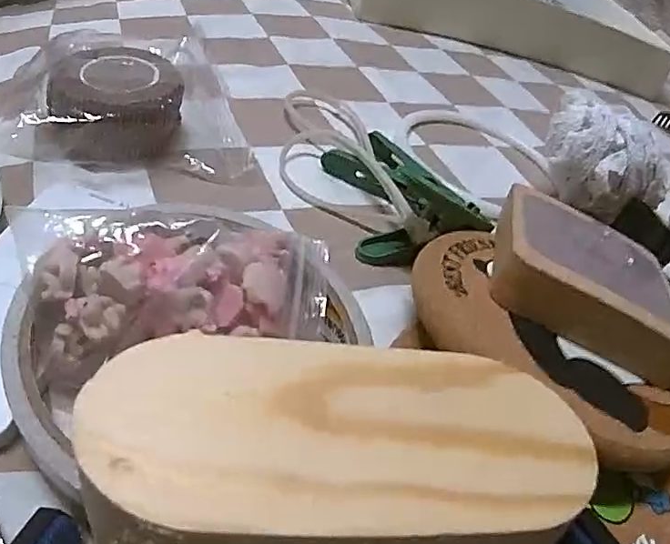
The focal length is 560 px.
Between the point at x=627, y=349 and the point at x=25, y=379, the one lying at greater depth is the point at x=627, y=349.
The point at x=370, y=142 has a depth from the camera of 21.6 cm.
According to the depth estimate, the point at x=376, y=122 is 24.3 cm from the camera.
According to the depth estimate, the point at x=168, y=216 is 14.0 cm from the camera.
